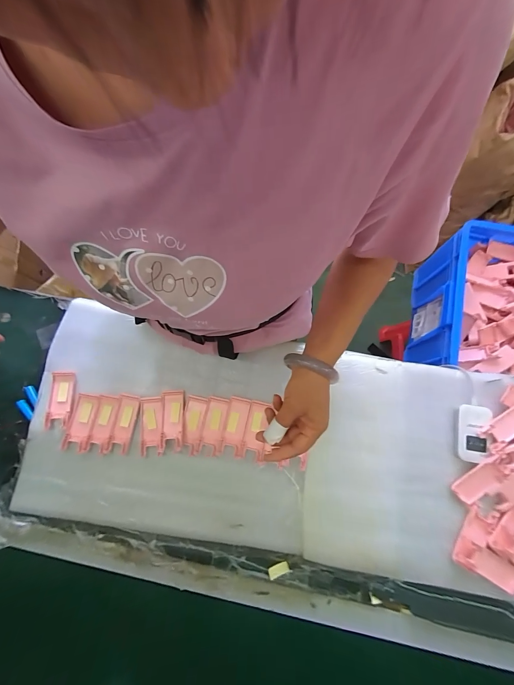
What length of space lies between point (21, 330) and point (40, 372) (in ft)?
0.411

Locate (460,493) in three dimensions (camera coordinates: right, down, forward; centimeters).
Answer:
(34.3, 25.6, 46.7)

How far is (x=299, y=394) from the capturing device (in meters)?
0.330

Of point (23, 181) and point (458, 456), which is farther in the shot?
point (458, 456)

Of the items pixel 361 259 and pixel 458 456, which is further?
pixel 458 456

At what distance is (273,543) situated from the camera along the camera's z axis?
45.7cm

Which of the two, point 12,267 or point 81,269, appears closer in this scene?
point 81,269

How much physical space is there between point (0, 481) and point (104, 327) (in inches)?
12.63

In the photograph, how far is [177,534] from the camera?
18.43 inches

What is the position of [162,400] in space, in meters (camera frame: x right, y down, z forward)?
(-0.174, 0.108, 0.511)

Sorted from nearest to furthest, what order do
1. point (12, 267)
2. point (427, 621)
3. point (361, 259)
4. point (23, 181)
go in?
point (23, 181) < point (361, 259) < point (427, 621) < point (12, 267)

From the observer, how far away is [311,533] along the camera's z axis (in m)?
0.458

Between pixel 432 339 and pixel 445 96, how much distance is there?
63.9cm

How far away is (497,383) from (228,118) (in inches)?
23.92

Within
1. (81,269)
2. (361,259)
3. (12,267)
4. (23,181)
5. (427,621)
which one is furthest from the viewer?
(12,267)

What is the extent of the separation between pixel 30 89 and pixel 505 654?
853 millimetres

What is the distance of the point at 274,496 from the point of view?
486mm

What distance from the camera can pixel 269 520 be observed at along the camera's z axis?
47.0 cm

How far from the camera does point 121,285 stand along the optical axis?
0.850 feet

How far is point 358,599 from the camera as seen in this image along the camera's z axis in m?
0.444

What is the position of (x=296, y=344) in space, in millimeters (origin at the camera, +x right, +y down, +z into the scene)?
(76, 4, 532)

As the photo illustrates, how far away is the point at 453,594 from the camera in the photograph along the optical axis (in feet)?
1.453

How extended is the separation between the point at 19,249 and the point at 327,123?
1305mm
